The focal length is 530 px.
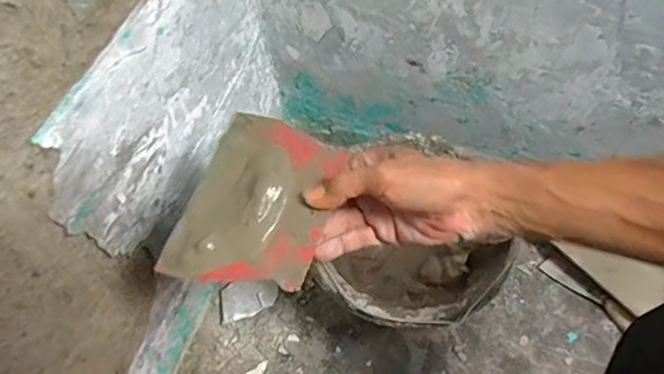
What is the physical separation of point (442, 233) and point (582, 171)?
0.115 meters

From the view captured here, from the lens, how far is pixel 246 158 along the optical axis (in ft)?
1.593

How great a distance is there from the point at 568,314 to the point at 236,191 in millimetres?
564

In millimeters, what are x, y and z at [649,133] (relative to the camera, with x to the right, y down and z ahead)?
(420, -71, 696)

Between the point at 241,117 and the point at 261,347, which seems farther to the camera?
the point at 261,347

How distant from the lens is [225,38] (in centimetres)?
67.8

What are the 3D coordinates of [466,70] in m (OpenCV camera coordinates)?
(0.183, -0.159, 0.717)

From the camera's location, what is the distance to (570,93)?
2.266 ft

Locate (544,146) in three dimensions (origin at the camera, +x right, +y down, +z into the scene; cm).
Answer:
(31.7, -6.1, 78.5)

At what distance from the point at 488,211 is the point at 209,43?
0.403m

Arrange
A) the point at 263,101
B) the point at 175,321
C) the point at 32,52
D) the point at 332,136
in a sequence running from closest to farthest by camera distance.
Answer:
the point at 32,52 < the point at 175,321 < the point at 263,101 < the point at 332,136

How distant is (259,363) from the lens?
772 mm

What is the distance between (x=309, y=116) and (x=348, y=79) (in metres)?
0.133

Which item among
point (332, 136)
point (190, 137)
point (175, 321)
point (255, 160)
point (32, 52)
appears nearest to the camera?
point (32, 52)

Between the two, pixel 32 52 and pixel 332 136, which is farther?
pixel 332 136

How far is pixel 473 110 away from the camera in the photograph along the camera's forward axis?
776mm

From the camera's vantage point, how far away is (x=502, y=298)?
2.616 feet

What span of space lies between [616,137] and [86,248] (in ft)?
2.223

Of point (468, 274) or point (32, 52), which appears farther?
point (468, 274)

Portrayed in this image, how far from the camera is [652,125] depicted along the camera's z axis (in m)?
0.684

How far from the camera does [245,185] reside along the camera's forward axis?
1.555 ft

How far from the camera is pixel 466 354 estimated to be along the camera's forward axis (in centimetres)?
75.8

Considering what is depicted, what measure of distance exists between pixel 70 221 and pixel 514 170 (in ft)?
1.268
